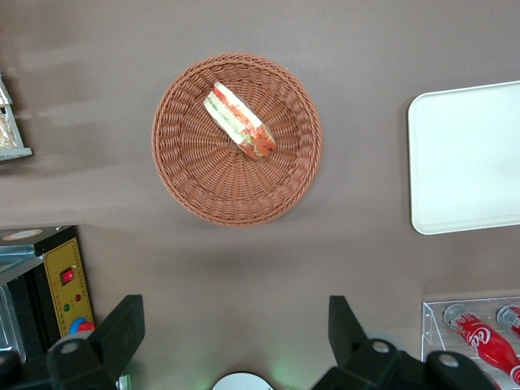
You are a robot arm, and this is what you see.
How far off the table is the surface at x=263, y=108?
approximately 0.017 m
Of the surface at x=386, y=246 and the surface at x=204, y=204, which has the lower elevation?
the surface at x=386, y=246
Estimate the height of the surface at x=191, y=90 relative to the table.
approximately 0.032 m
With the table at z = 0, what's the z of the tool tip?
approximately 0.453 m
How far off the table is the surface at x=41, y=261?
approximately 0.118 m
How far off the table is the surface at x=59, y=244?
approximately 0.063 m
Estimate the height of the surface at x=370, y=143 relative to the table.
approximately 0.000 m
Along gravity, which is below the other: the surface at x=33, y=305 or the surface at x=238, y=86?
the surface at x=238, y=86
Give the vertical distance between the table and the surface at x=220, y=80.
approximately 0.021 m
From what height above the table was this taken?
approximately 0.601 m
